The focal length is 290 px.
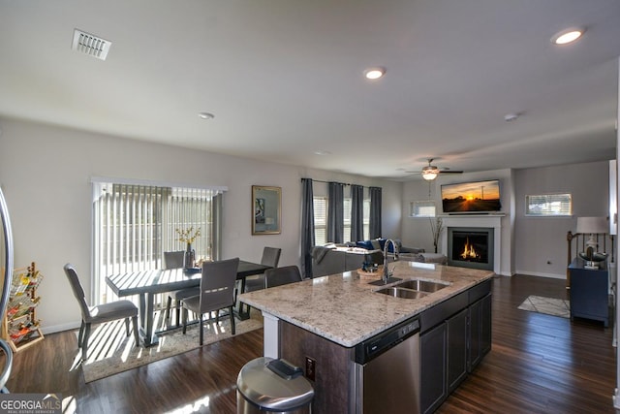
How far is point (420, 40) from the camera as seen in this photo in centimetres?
192

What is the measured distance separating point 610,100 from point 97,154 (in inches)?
245

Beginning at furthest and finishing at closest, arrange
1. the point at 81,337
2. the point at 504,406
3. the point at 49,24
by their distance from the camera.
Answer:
the point at 81,337 > the point at 504,406 > the point at 49,24

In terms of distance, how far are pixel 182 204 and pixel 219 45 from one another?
3433 mm

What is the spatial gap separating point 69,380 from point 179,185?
286 cm

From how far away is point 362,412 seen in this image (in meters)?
1.54

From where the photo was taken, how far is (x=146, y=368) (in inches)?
113

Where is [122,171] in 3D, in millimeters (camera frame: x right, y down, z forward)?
(-2802, -536, 4285)

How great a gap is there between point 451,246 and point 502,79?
21.7 feet

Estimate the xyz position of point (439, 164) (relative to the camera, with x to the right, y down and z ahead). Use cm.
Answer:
(295, -97, 655)

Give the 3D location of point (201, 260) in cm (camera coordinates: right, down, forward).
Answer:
(-167, 82, 443)

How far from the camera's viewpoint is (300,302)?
6.79 ft

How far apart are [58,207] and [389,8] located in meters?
4.51

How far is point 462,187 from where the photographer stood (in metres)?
7.85

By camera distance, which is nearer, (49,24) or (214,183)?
(49,24)

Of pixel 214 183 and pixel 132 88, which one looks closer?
pixel 132 88

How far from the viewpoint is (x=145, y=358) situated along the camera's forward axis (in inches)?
121

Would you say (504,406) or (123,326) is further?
(123,326)

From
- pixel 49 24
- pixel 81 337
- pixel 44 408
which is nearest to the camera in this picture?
pixel 44 408

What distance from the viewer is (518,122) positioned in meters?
3.60

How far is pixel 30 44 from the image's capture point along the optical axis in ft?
6.41

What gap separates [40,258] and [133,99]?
2.57m

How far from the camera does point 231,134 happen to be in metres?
4.09
